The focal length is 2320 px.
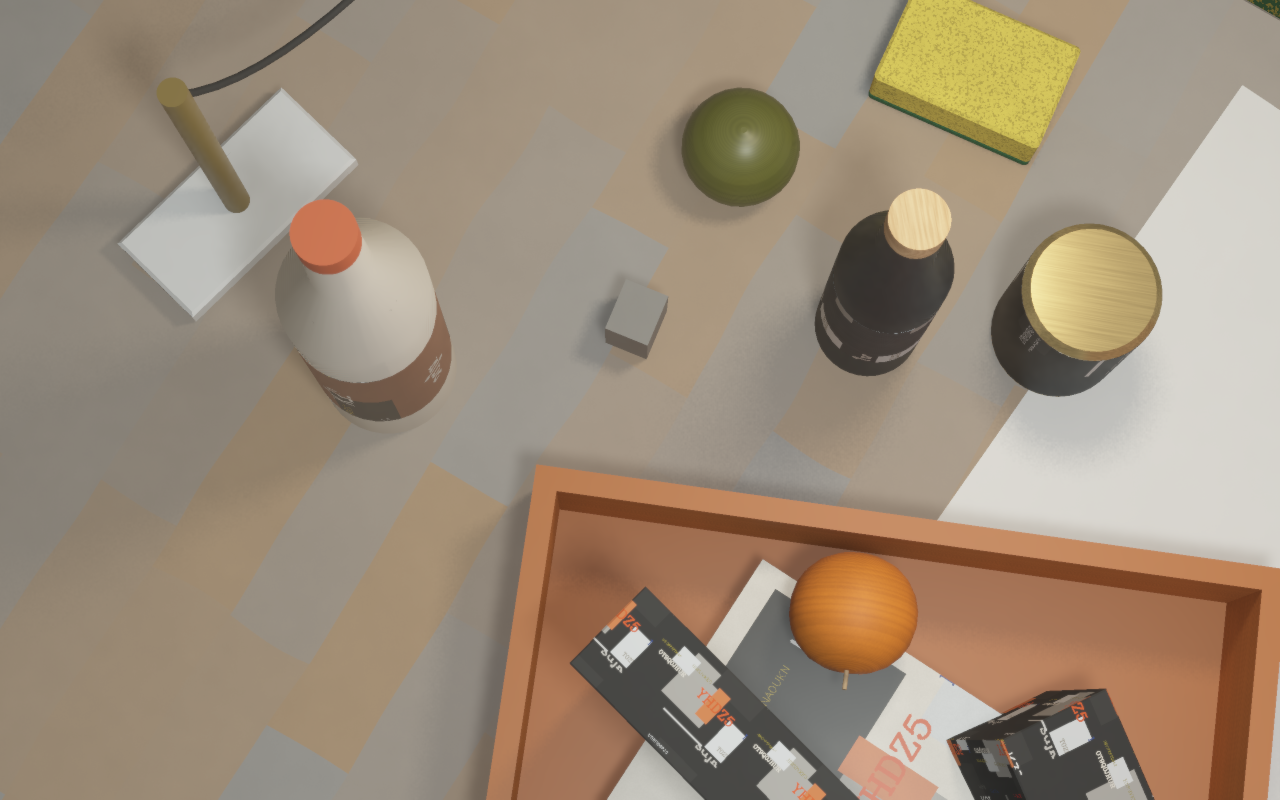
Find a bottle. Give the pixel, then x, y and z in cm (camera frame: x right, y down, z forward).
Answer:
(886,285), at (12.2, -5.7, 115.1)

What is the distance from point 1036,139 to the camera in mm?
1302

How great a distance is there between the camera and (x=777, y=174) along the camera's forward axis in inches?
50.47

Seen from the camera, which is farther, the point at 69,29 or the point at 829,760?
the point at 69,29

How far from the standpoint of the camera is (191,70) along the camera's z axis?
134.3 centimetres

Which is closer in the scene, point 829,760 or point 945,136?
point 829,760

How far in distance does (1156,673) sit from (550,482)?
1.163ft

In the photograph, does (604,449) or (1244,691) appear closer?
(1244,691)

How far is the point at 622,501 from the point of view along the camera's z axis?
4.028 ft

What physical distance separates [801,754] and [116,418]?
0.470 meters

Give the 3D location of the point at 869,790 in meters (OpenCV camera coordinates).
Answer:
(0.122, 0.208, 1.234)

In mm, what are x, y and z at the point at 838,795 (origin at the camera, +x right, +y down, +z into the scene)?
(90, 180, 1052)

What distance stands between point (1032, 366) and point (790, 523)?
0.536 ft

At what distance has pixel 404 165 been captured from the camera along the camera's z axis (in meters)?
1.333

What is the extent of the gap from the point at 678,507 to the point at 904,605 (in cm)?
12.9

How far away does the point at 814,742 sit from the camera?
4.062 feet

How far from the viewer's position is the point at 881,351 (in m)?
1.245

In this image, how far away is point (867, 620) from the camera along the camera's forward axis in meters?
1.184
